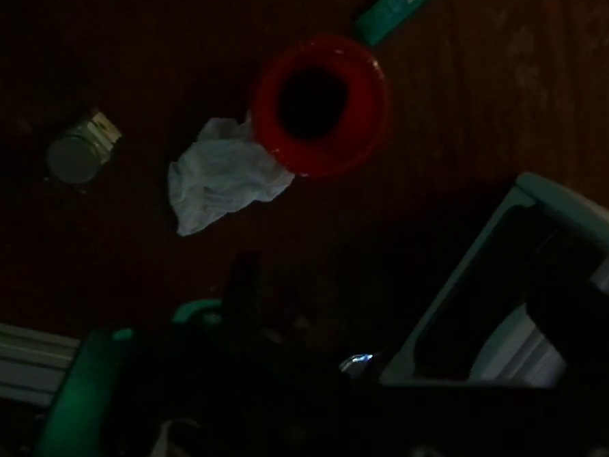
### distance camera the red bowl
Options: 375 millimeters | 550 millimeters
550 millimeters

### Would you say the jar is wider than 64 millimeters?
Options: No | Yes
No

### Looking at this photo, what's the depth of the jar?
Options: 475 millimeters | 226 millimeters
475 millimeters

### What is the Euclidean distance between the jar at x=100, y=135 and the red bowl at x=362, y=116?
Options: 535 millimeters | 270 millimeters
270 millimeters

